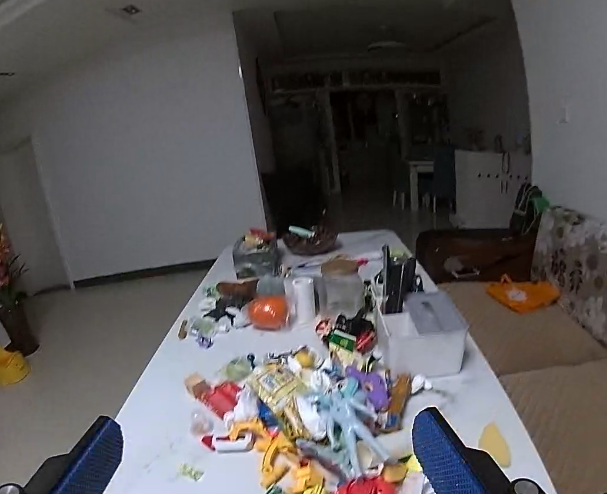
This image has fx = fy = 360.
Q1. What's the z-distance of the surface at (167, 66) from the camera? (in m)
A1. ~3.06 meters

Q2. Say whether the surface at (409, 112) sits closer to the lens than the surface at (17, 427) does. Return a boolean.
A2. false

Q3. Which of these is closer to the viewer: the surface at (20, 338) or the surface at (214, 444)?
A3. the surface at (214, 444)

